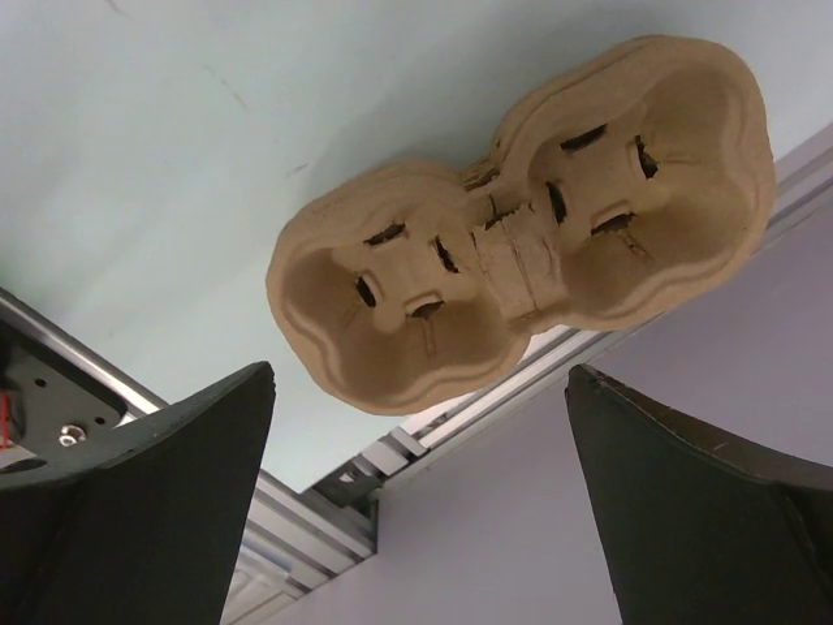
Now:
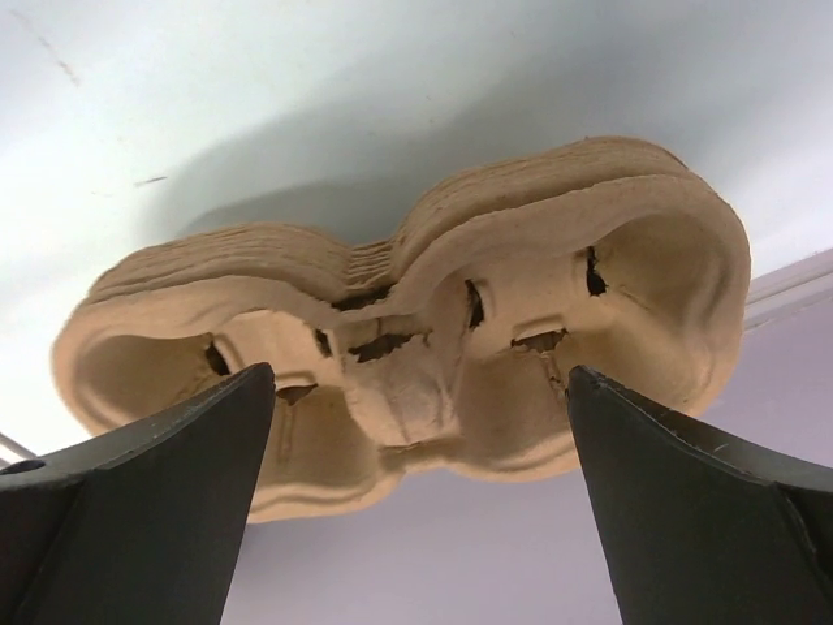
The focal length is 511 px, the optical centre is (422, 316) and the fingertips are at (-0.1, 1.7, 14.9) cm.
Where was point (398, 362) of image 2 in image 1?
[515, 221]
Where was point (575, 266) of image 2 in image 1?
[629, 153]
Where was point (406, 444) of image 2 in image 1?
[529, 309]
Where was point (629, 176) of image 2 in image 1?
[652, 43]
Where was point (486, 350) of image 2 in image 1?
[572, 242]
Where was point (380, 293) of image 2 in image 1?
[491, 179]
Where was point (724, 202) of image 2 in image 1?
[727, 49]
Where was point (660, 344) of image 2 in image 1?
[711, 191]
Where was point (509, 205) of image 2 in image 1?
[572, 84]
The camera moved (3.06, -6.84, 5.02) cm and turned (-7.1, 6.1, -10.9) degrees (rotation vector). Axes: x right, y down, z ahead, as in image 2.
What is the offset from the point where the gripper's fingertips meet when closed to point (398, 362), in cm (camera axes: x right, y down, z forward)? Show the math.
In image 1: (515, 221)
Lens distortion: small
With the camera's turn undone = (515, 221) rotated by (7.1, -6.1, 10.9) degrees = (484, 171)
Parallax in y = 171 − 362 = -191 px
Pixels from centre = 171 − 316 = -145 px
Depth = (focal length × move down − pixels from centre × move ahead) / parallax = (511 × (-6.84) − (-145) × 5.02) / (-191) = (-3495.24 − (-727.9)) / (-191) = -2767.34 / (-191) = 14.5 cm
Right of the camera = (x − centre x) × depth / focal length = (398 − 422) × 14.5 / 511 = -0.7 cm
Down from the camera = (y − centre y) × depth / focal length = (362 − 316) × 14.5 / 511 = 1.3 cm
Offset = (right, down, depth) − fingertips = (-0.7, 1.3, 14.5) − (-0.1, 1.7, 14.9) = (-0.6, -0.4, -0.4) cm
Is that point where the fingertips would close? yes
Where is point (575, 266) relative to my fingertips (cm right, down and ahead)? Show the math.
In image 1: (629, 153)
Lens distortion: small
With the camera's turn undone = (629, 153) rotated by (7.1, -6.1, 10.9) degrees = (608, 127)
Parallax in y = 127 − 266 = -139 px
Pixels from centre = 127 − 316 = -189 px
Depth = (focal length × move down − pixels from centre × move ahead) / parallax = (511 × (-6.84) − (-189) × 5.02) / (-139) = (-3495.24 − (-948.78)) / (-139) = -2546.46 / (-139) = 18.3 cm
Right of the camera = (x − centre x) × depth / focal length = (575 − 422) × 18.3 / 511 = 5.5 cm
Down from the camera = (y − centre y) × depth / focal length = (266 − 316) × 18.3 / 511 = -1.8 cm
Offset = (right, down, depth) − fingertips = (5.5, -1.8, 18.3) − (-0.1, 1.7, 14.9) = (5.6, -3.5, 3.4) cm
Is that point where the fingertips would close? no
